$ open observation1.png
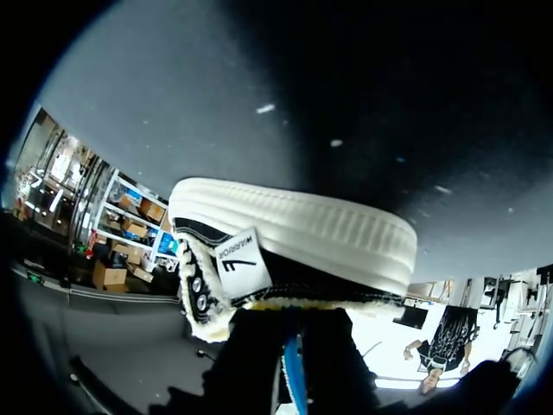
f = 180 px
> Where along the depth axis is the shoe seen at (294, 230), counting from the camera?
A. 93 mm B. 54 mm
A. 93 mm
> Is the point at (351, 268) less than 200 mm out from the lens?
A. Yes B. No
A. Yes
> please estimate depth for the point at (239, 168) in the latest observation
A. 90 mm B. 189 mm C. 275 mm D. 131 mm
A. 90 mm
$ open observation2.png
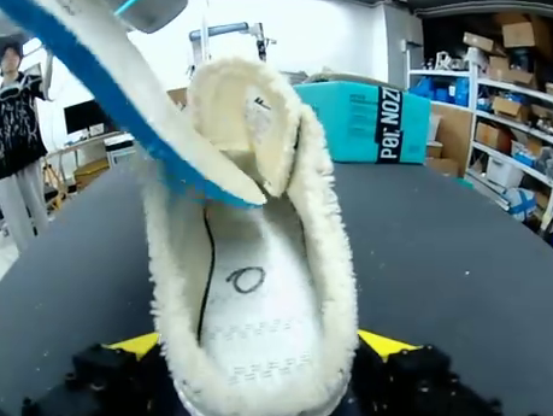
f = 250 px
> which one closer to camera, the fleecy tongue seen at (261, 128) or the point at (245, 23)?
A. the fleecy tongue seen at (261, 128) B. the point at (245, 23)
A. the fleecy tongue seen at (261, 128)
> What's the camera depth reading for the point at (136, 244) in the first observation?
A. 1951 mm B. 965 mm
A. 1951 mm
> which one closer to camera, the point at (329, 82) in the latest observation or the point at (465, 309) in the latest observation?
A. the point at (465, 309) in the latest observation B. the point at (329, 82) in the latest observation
A. the point at (465, 309) in the latest observation
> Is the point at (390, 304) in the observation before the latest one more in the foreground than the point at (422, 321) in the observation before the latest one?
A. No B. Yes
B. Yes
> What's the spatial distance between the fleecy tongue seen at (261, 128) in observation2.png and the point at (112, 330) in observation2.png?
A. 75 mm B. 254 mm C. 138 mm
C. 138 mm
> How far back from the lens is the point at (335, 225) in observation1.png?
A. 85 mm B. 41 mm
A. 85 mm
